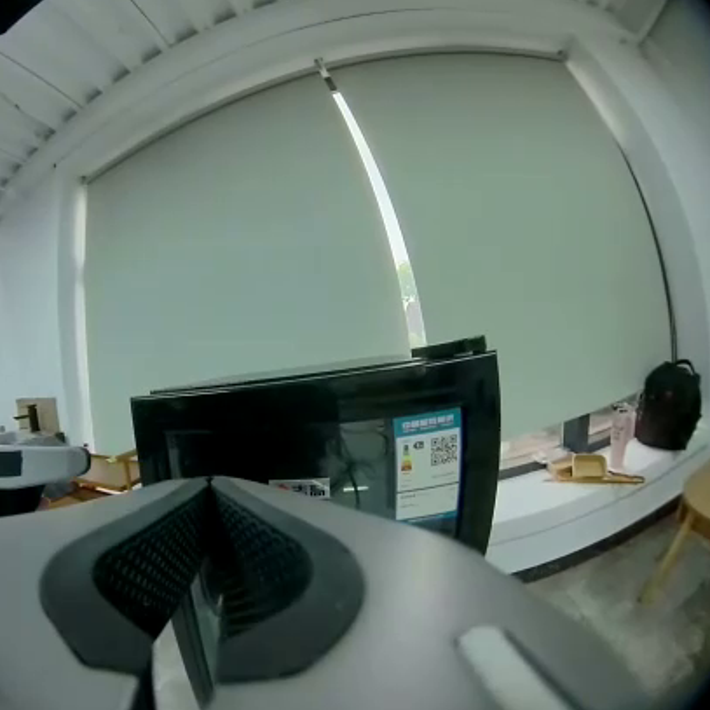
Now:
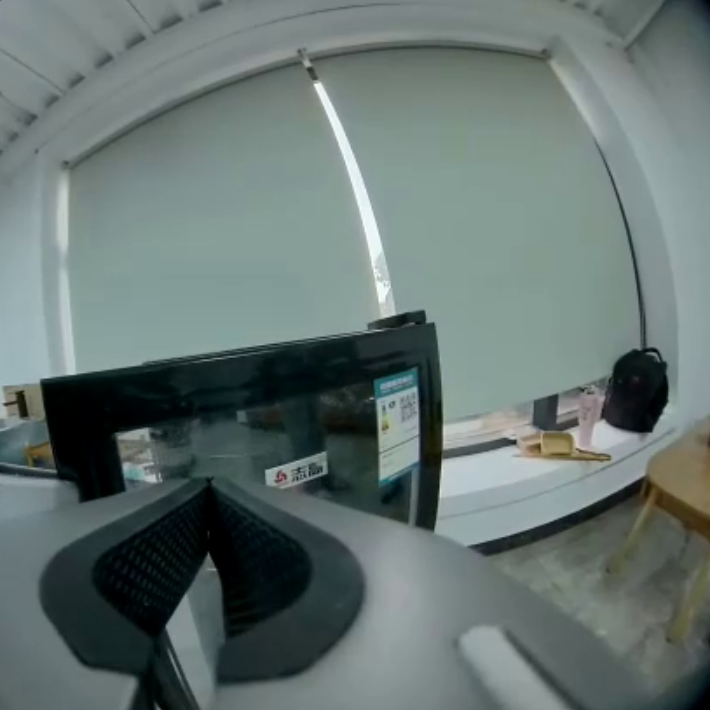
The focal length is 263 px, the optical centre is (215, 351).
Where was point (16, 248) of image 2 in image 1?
[34, 261]
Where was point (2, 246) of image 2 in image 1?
[20, 259]
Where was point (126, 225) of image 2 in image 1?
[143, 240]
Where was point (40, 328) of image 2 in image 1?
[55, 342]
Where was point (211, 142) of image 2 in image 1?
[229, 155]
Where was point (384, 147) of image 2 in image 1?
[407, 157]
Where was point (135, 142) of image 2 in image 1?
[152, 156]
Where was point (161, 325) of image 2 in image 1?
[177, 342]
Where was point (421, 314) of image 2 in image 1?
[480, 342]
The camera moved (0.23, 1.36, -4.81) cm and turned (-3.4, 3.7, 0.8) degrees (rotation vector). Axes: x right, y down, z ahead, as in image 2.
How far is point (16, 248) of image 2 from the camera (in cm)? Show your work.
In image 1: (34, 261)
Lens distortion: too large to triangulate
Estimated depth ≈ 142.4 cm
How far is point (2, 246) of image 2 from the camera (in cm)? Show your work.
In image 1: (20, 259)
Lens distortion: too large to triangulate
Estimated depth ≈ 149.5 cm
